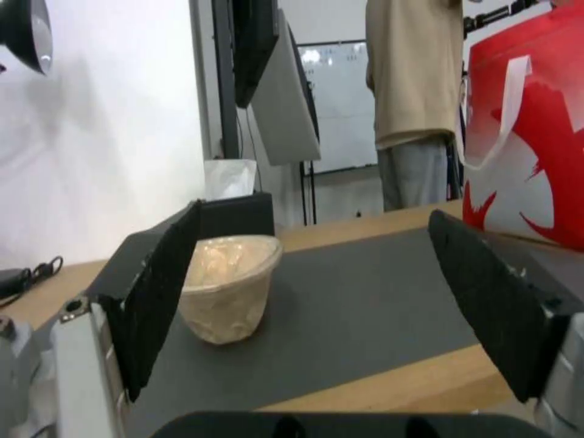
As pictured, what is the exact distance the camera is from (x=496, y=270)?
0.301 ft

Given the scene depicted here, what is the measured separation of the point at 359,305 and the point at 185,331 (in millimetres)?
231

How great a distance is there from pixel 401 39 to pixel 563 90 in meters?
0.868

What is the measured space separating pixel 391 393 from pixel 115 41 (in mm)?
876

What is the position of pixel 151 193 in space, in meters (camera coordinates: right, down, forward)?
(-0.384, -0.053, 0.811)

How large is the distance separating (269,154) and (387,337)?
6.496 feet

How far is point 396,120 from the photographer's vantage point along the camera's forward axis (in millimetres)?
1241

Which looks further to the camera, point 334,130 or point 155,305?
point 334,130

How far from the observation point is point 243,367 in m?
0.305

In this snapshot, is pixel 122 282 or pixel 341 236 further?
pixel 341 236

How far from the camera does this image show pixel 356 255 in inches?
22.95

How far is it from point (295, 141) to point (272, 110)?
218 mm

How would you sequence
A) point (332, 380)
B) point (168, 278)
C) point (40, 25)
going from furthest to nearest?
point (40, 25), point (332, 380), point (168, 278)

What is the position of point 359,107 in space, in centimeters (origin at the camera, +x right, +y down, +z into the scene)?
(68.6, -83.9, 296.3)

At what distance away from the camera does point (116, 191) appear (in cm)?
79.2

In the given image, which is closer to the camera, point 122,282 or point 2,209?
point 122,282

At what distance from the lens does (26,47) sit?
57.0cm

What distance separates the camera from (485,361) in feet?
0.895

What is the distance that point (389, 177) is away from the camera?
1.419m

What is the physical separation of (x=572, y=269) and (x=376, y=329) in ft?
1.027

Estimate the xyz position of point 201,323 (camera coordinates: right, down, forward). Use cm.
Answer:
(-9.2, 8.1, 30.2)

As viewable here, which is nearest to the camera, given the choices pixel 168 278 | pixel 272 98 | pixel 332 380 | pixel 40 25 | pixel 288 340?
pixel 168 278

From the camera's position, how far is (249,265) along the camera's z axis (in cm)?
43.1
